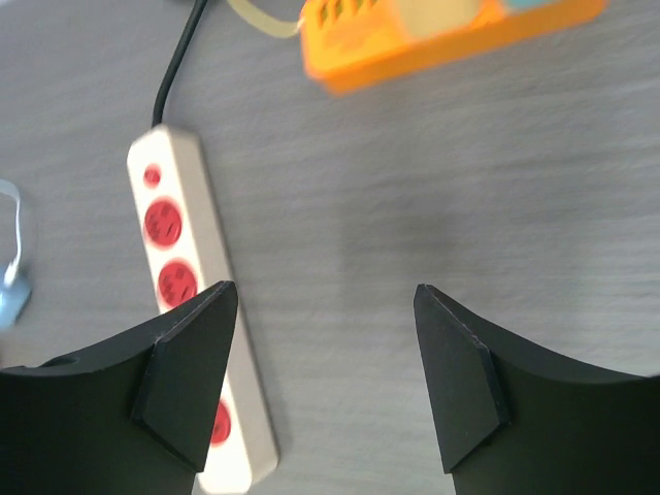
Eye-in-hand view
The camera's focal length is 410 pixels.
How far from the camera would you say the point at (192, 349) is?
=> 105 millimeters
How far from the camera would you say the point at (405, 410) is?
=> 241 millimeters
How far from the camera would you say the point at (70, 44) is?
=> 370 millimeters
